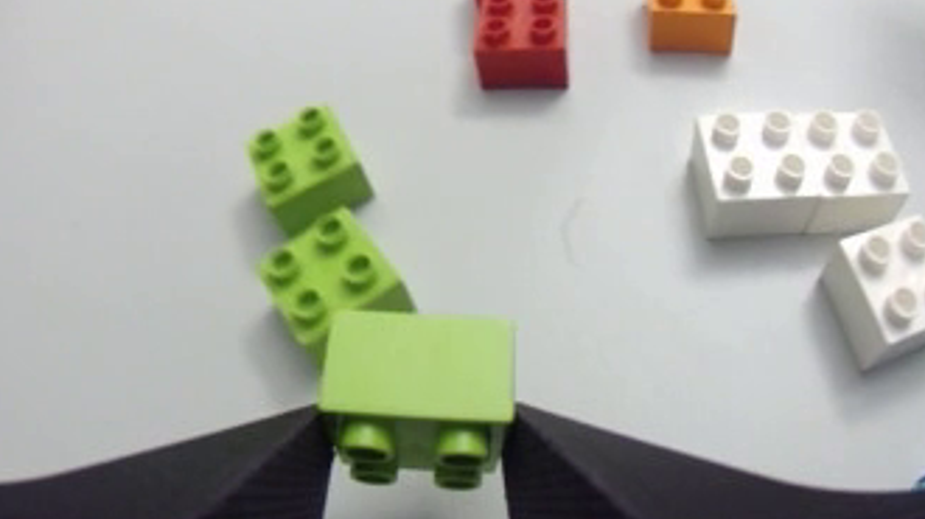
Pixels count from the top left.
Does the lime brick near column 306, row 161 fail to be nearer the camera than the green brick near column 419, row 371?

Yes

Sorting objects by depth in ascending order, with depth measured from the camera, which comes last, the lime brick near column 306, row 161 or the green brick near column 419, row 371?

The lime brick

